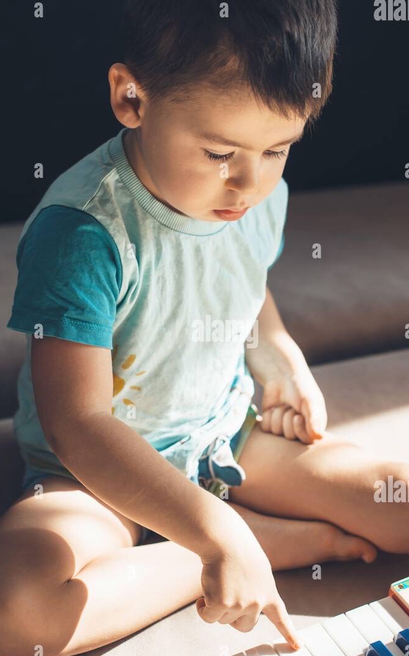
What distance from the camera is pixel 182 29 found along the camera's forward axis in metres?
0.69

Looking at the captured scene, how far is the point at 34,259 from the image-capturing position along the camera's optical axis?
2.47 ft

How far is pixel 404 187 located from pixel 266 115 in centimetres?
120

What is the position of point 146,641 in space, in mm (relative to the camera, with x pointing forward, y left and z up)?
(777, 55, -300)

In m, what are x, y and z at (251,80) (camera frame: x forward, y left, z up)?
(0.68, -0.04, 0.20)

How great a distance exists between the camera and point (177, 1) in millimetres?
691

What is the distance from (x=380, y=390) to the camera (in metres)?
1.12

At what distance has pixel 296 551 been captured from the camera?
0.85 m

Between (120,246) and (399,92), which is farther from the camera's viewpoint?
(399,92)

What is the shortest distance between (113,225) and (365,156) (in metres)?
1.22

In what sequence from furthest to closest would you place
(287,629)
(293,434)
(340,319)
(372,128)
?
1. (372,128)
2. (340,319)
3. (293,434)
4. (287,629)

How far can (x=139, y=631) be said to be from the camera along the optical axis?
792 millimetres

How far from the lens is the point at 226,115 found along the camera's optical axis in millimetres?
689

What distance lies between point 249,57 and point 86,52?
0.97 m

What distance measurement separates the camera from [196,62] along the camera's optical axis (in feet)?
2.24

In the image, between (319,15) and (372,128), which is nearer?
(319,15)

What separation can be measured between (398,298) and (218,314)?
0.55 metres

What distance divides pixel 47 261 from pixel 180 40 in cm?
22

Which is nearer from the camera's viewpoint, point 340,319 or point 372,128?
point 340,319

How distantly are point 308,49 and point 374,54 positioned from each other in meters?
1.16

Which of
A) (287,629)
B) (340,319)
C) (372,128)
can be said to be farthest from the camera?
(372,128)

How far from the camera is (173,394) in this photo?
2.91ft

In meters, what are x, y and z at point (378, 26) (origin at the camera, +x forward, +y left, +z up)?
(1.76, -0.37, 0.64)
